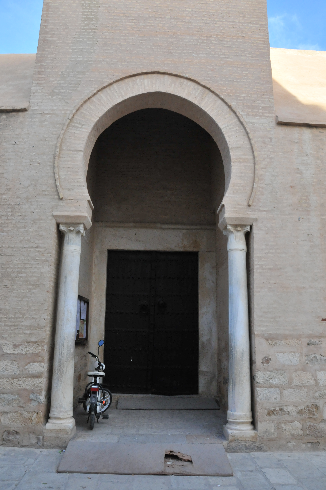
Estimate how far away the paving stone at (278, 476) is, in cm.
401.2
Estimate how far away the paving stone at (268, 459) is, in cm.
441.4
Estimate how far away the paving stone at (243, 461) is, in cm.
435.9
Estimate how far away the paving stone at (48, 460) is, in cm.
420.3
